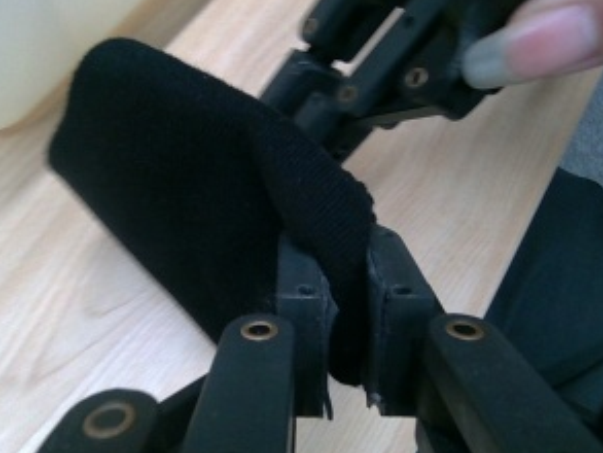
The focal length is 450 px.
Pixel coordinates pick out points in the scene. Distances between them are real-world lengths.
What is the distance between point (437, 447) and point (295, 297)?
30 millimetres

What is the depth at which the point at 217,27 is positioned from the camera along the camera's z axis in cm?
21.3

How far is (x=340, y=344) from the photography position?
0.083m

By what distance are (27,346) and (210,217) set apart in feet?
0.369

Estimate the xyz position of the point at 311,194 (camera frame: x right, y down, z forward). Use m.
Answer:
(0.002, -0.006, 0.083)

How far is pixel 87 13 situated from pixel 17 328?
0.417 feet

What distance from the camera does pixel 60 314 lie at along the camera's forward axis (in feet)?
0.535

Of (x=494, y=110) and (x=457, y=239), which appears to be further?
(x=494, y=110)

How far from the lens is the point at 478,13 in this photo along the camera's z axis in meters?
0.106

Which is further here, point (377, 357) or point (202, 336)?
point (202, 336)

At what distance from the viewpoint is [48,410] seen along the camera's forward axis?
0.152 meters

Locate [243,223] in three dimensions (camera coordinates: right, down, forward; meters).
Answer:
(-0.012, -0.001, 0.093)

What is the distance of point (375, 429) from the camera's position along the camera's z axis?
162 mm

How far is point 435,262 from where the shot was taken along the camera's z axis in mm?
185

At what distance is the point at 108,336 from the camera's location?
162mm

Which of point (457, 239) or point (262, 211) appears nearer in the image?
point (262, 211)

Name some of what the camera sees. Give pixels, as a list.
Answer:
- cloth [182,182]

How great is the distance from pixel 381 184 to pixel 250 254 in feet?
0.367
